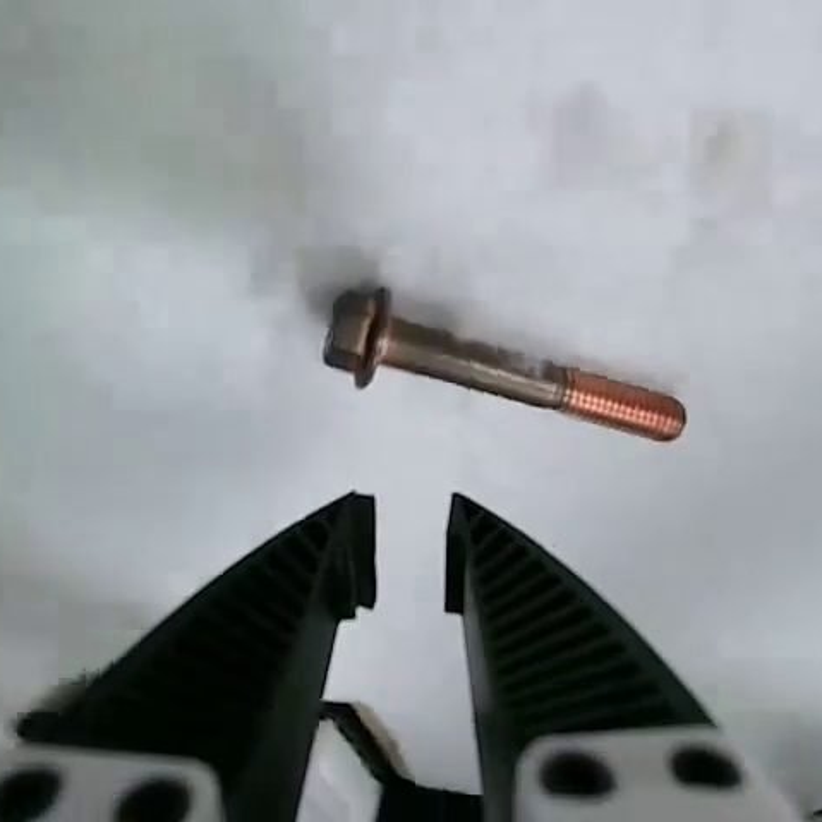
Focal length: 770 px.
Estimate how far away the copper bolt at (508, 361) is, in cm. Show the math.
Actual size: about 7.3 cm
Edges: (328, 329), (652, 387)
Size in the image = sqrt((652 - 328)^2 + (387 - 329)^2) = 329 px
Distance from the camera = focal length * actual size / size in the image = 770 * 7.3 / 329 = 17.1 cm
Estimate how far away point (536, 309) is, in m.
0.162
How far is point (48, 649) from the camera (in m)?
0.242
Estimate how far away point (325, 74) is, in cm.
13.8
